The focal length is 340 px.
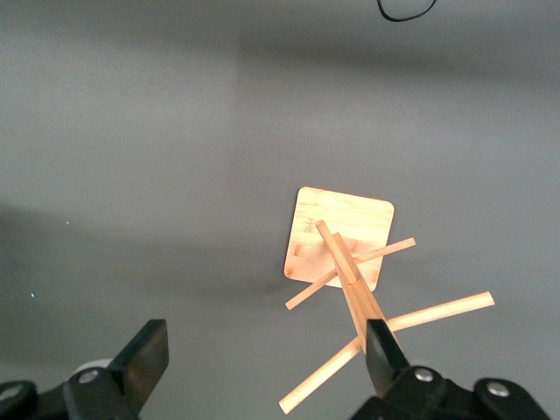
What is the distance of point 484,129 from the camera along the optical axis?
1.787 feet

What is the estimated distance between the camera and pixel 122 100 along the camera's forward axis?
1.819 feet

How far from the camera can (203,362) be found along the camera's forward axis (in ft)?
2.051

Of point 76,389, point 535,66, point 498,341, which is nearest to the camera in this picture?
point 76,389

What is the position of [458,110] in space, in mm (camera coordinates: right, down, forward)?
(283, -162, 541)

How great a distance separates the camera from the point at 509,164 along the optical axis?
552mm

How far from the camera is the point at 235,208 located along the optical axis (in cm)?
57.7

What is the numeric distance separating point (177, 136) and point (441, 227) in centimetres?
46.9

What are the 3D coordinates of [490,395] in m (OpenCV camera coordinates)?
(0.058, 0.051, 0.094)

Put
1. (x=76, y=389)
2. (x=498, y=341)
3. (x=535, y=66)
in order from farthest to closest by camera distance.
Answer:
(x=498, y=341), (x=535, y=66), (x=76, y=389)

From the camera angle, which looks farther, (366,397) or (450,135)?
(366,397)

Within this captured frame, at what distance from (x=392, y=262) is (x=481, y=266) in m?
0.154

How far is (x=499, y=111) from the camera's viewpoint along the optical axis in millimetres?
540

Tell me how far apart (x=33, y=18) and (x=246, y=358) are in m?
0.673

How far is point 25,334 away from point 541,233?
939 millimetres

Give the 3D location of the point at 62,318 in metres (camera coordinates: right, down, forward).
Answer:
(-0.406, 0.197, 0.619)

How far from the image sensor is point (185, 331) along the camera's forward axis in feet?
2.021

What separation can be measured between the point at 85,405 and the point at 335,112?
1.718 feet

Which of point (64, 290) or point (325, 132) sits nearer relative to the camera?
point (325, 132)

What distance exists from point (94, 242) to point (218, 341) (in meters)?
0.283

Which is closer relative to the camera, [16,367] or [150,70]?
[150,70]

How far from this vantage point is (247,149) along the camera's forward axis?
0.561 meters

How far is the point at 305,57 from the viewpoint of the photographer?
536 mm
